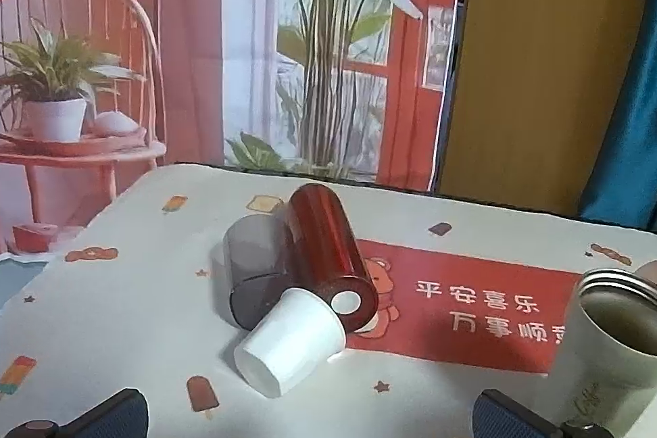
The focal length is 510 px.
Could you check if the cream tumbler at column 625, row 351 is to the left or right of the white paper cup at column 292, row 341 in this image?
Answer: right
Which way does the grey translucent cup at column 253, row 261 have to go in the picture to reach the cream tumbler at column 625, row 351? Up or down?
Answer: down
To get the grey translucent cup at column 253, row 261 over to the cream tumbler at column 625, row 351, would it have to go right or left in the image?
Answer: right
what's the camera-frame offset from the red metallic cup at column 329, row 251 to the cream tumbler at column 625, row 351 (left/right, up/down, forward/back)? I need it in centimeters. Positive means right and up and forward.
Answer: [15.9, -6.4, -22.1]
Considering only the vertical axis of the image, is the red metallic cup at column 329, row 251 down or up from the white paper cup at column 292, row 341?
Answer: up
Is the width of the white paper cup at column 292, row 341 under 3 centimetres?
Answer: No.
